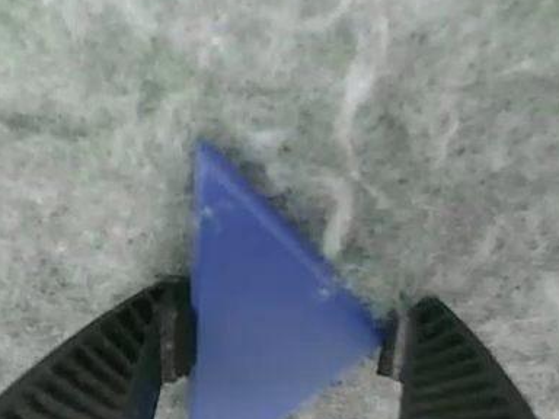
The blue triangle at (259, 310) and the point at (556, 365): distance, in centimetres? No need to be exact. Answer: about 6 cm
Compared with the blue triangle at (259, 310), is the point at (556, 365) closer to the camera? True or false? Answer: false
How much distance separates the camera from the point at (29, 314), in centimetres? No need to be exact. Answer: about 12 cm
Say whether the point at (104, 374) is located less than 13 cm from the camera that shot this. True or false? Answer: true
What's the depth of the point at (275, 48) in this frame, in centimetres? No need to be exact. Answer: about 10 cm
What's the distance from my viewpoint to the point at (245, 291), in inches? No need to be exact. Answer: about 4 in
